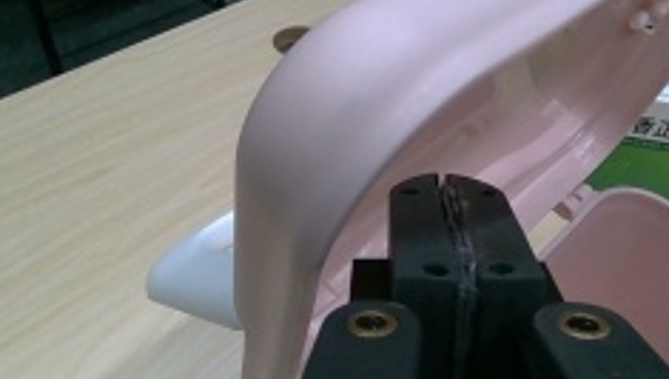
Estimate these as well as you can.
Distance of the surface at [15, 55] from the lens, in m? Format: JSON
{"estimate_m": 1.55}
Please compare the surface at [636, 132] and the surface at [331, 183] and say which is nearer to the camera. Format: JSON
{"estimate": "surface at [331, 183]"}
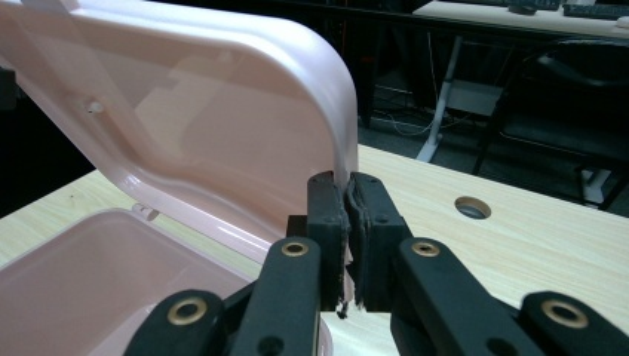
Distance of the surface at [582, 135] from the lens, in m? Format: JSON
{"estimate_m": 1.08}
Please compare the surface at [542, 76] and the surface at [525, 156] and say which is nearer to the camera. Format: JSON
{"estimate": "surface at [542, 76]"}
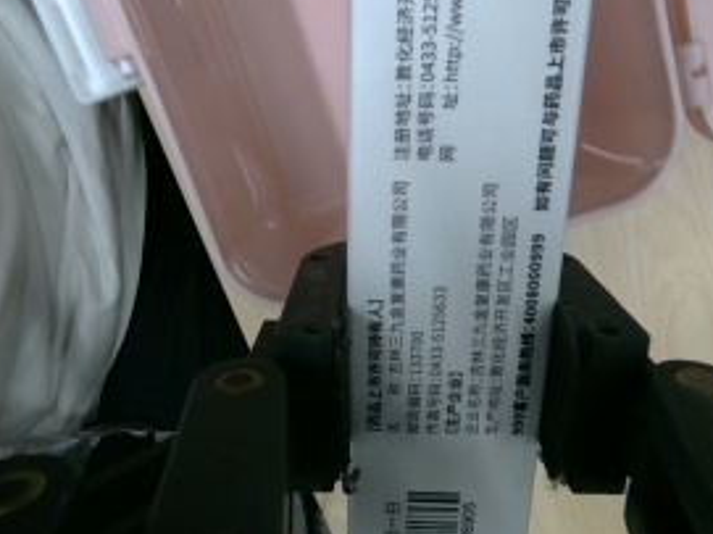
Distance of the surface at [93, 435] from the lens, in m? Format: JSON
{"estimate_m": 0.39}
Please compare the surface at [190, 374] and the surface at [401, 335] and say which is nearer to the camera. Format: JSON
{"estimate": "surface at [401, 335]"}
